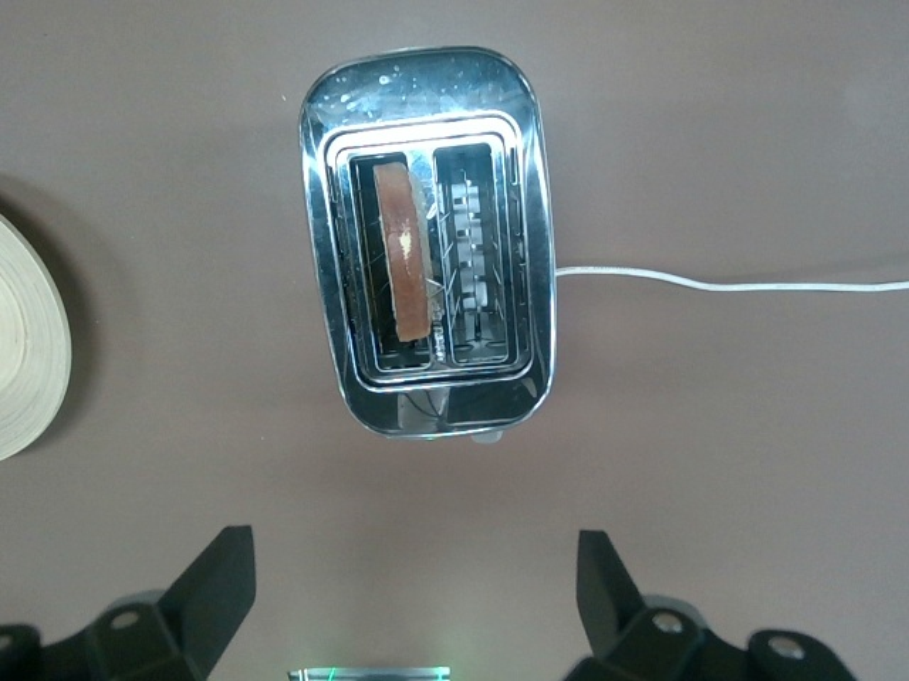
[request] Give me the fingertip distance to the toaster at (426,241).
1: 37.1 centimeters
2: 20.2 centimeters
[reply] 2
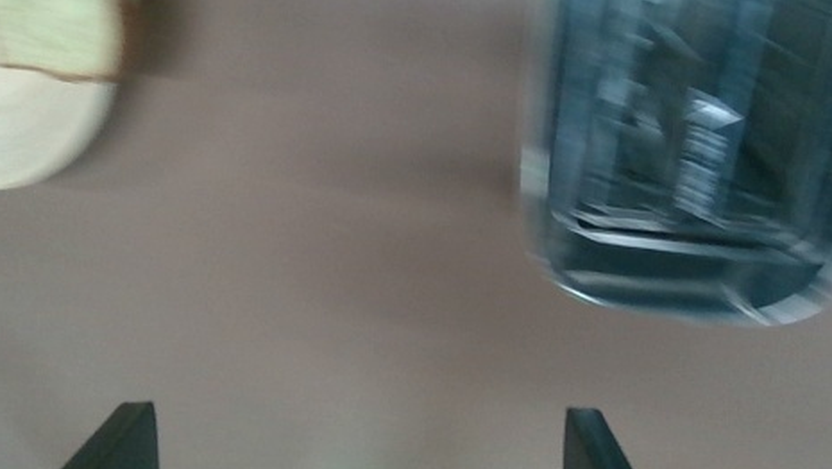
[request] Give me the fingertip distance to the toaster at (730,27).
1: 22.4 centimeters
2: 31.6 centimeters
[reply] 1
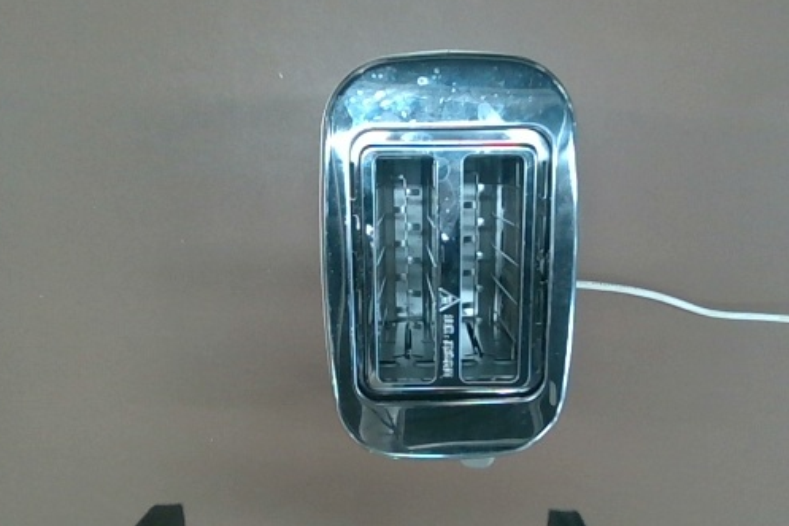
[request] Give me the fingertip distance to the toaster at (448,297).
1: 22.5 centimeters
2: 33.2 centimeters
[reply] 1
